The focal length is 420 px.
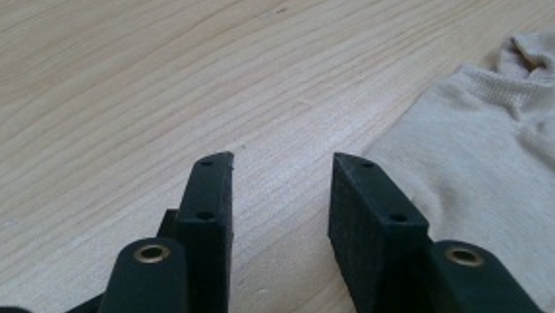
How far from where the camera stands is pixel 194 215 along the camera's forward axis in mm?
77

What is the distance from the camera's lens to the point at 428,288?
72 millimetres

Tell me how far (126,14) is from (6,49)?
2.41 inches

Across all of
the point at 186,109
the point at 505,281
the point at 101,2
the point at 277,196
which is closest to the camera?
the point at 505,281

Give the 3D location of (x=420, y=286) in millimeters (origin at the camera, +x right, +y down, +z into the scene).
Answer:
(25, 23, 76)

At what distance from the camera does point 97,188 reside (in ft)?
0.514

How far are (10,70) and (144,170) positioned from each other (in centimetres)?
9.0

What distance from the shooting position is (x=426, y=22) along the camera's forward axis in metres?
0.224

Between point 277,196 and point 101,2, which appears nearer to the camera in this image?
point 277,196

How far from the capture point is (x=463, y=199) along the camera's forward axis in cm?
16.5

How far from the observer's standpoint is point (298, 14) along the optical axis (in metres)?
0.222

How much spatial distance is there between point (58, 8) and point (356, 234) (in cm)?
20.5

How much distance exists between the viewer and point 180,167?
0.541 feet

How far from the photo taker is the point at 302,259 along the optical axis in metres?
0.147

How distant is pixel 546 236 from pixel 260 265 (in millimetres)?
102

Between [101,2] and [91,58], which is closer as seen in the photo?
[91,58]

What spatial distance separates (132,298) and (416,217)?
5.2 cm

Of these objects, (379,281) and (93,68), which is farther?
(93,68)

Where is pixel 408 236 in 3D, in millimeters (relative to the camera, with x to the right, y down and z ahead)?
(23, 14, 77)

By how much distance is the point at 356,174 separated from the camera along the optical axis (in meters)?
0.100

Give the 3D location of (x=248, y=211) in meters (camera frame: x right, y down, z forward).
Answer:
(-0.011, 0.021, 0.156)

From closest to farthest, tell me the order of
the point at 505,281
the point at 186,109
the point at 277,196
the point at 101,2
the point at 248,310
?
the point at 505,281
the point at 248,310
the point at 277,196
the point at 186,109
the point at 101,2

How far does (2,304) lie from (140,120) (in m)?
0.085
